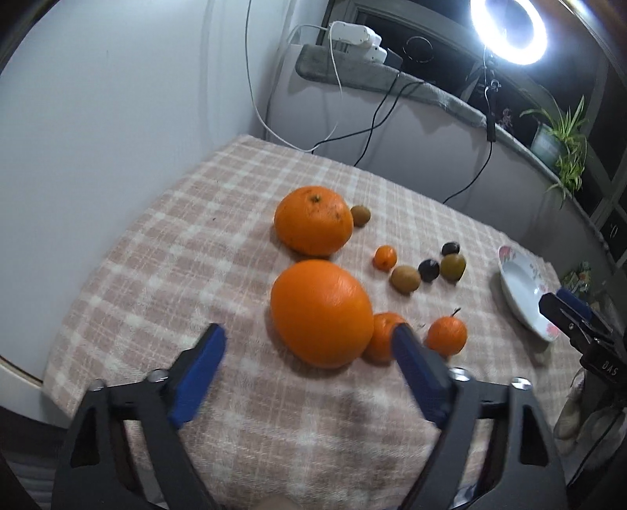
If a photographer sorted just the green fruit at column 453, row 264 and the smooth orange at column 377, row 351 into near and far layers, would the green fruit at column 453, row 264 go in the background or the foreground? The background.
Calling sorted(objects, key=lambda o: o.y) on pixel coordinates with y pointing down, which is last, the green fruit at column 453, row 264 or the smooth orange at column 377, row 351? The smooth orange.
Which of the green fruit at column 453, row 264 or the smooth orange at column 377, row 351 leaves more empty space between itself and the top of the image? The smooth orange.
Is the large orange at column 321, row 308 less likely than the green fruit at column 453, row 264 to fit entirely within the robot hand? Yes.
Tap the green fruit at column 453, row 264 on its side farthest from the large orange at column 321, row 308. Does it scoot right or left as the camera sees it? Left.
If you stood behind the lens, would the large orange at column 321, row 308 be on your right compared to the green fruit at column 453, row 264? No.
